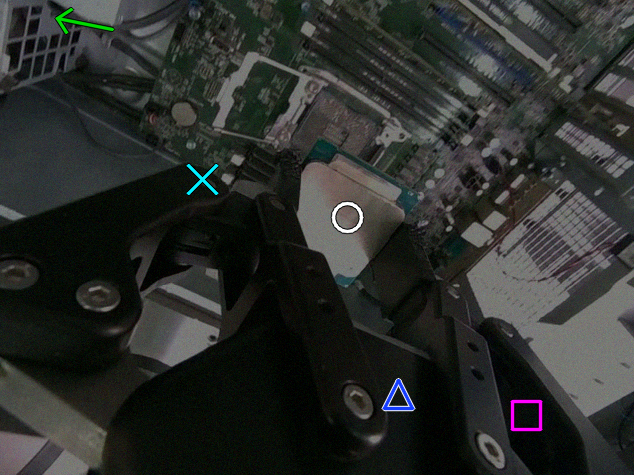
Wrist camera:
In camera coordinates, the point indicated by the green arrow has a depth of 26.0 centimetres.
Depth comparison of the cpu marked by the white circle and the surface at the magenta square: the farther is the cpu marked by the white circle.
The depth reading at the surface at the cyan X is 10.7 centimetres.
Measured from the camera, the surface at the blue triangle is 7.5 centimetres away.
